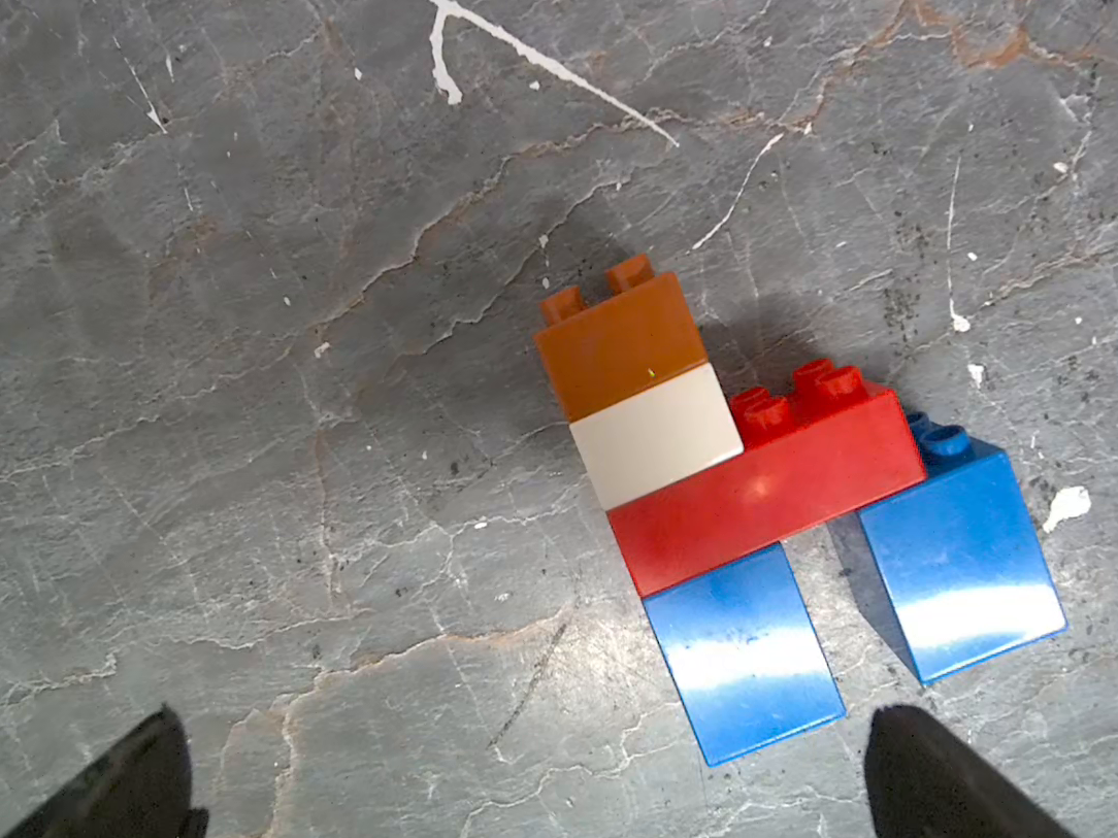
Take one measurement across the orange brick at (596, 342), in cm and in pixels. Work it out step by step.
Actual size ≈ 3.1 cm
Opposite edges: (544, 366), (685, 303)
Size in the image = √((685 - 544)² + (366 - 303)²) = 154 px
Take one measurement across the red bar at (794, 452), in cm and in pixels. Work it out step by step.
Actual size ≈ 6.2 cm
Opposite edges: (612, 529), (900, 408)
Size in the image = √((900 - 612)² + (529 - 408)²) = 312 px
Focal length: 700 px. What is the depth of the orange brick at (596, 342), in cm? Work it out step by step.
Distance = focal length · actual size / size in the image = 700 · 3.1 / 154 = 14.1 cm
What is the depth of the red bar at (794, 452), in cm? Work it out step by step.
Distance = focal length · actual size / size in the image = 700 · 6.2 / 312 = 13.9 cm
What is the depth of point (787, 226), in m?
0.17
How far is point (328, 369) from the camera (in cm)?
17.7
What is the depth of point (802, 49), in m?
0.16
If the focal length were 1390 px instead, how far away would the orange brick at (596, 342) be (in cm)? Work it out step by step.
Distance = focal length · actual size / size in the image = 1390 · 3.1 / 154 = 28.0 cm
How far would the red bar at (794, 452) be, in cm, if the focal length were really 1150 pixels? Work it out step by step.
Distance = focal length · actual size / size in the image = 1150 · 6.2 / 312 = 22.9 cm
